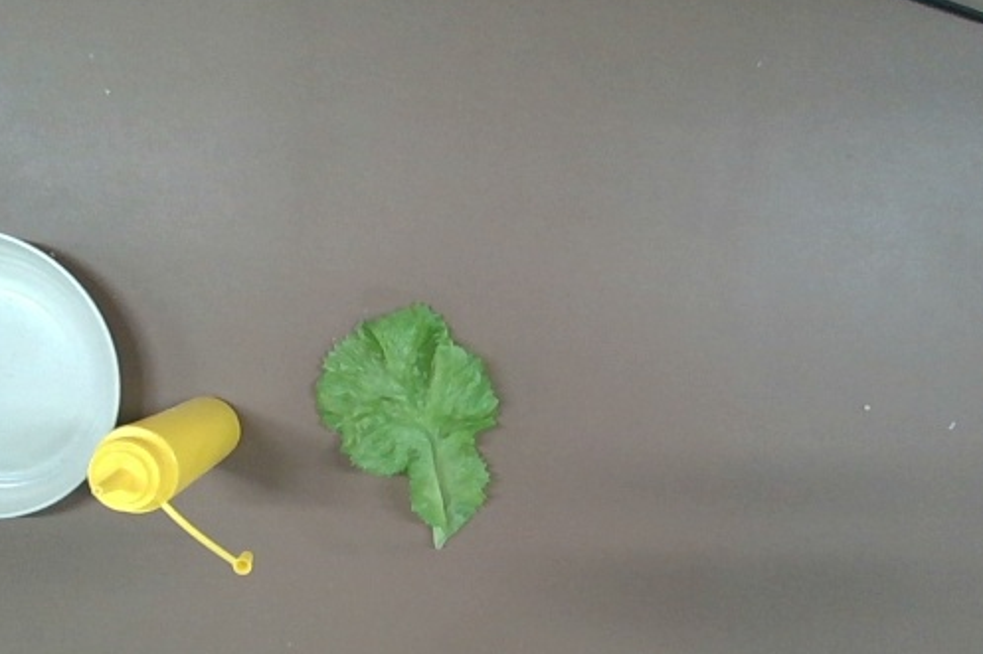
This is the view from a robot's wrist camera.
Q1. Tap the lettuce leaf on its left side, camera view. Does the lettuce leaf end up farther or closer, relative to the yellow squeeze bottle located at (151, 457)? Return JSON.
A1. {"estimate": "farther"}

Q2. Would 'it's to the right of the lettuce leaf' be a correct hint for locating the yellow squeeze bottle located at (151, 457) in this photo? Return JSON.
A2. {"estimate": "no"}

